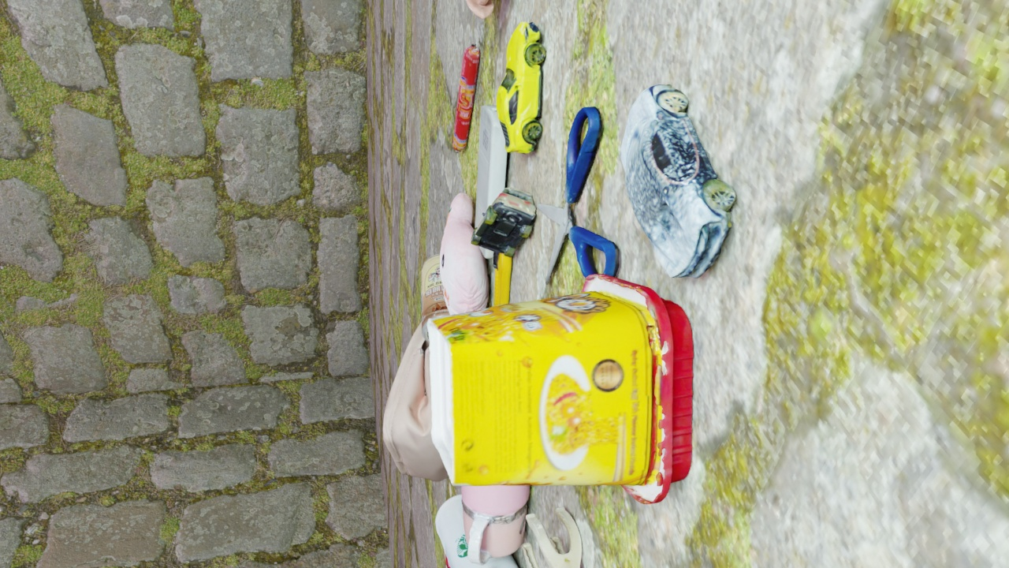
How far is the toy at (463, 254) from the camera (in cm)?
82.8
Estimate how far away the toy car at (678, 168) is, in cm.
35.1
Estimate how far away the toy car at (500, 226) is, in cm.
65.0
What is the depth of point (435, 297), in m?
0.884
